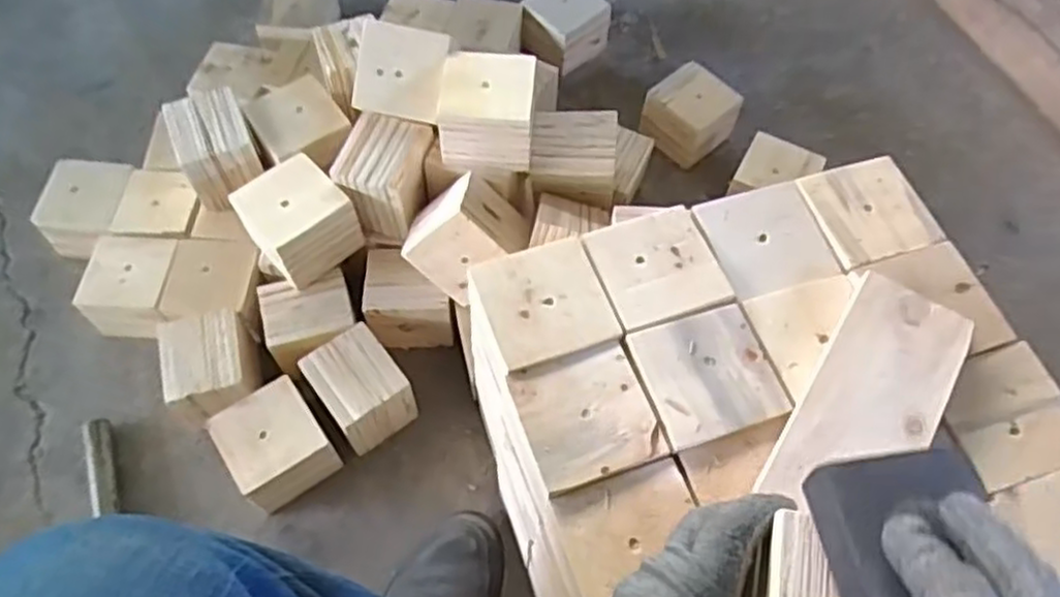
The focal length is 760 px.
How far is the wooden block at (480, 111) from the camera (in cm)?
79.2
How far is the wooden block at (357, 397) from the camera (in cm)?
81.4
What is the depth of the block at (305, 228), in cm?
81.3
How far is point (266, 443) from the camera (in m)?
0.749
